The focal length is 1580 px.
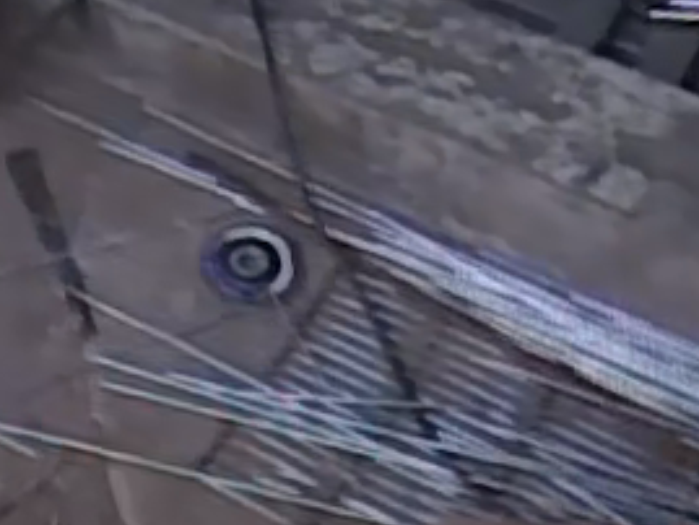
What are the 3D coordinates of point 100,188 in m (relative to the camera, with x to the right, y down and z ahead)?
(-0.199, -0.059, 1.252)

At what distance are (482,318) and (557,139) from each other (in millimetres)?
144

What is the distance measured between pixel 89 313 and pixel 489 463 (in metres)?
0.317

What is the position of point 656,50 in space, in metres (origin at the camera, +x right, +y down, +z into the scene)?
(0.289, -0.200, 1.519)

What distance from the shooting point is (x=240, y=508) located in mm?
1089

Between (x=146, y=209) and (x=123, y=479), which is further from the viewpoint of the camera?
(x=146, y=209)

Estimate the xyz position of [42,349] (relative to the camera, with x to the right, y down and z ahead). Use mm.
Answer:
(-227, 65, 1161)

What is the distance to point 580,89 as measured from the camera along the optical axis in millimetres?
1207

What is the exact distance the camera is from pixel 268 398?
3.759 feet

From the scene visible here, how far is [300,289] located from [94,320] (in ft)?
0.517

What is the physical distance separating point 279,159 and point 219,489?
29.0 centimetres

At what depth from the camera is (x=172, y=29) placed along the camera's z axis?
4.059ft

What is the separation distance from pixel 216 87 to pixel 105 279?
0.561 feet

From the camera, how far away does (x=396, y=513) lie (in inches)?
43.01

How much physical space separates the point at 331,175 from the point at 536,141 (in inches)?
6.72

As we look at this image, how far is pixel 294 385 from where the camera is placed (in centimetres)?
115.7

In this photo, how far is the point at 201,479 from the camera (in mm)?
1102

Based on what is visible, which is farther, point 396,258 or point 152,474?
point 396,258

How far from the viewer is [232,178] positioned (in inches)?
49.64

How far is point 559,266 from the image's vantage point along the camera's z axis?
3.940 ft

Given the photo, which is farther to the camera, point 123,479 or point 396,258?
point 396,258
